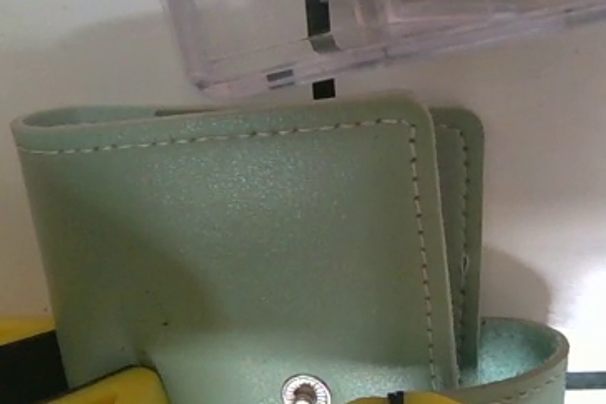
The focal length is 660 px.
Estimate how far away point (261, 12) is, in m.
0.112
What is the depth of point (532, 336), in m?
0.123
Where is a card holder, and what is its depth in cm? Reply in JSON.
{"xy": [238, 251], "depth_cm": 10.5}
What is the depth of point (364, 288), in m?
0.105
